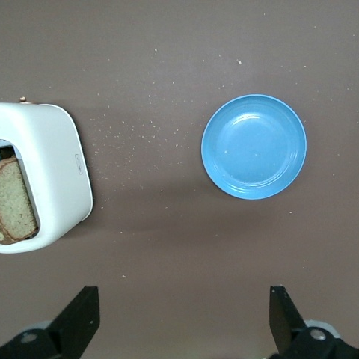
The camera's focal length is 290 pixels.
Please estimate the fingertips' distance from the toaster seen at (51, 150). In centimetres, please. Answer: 37.3 centimetres
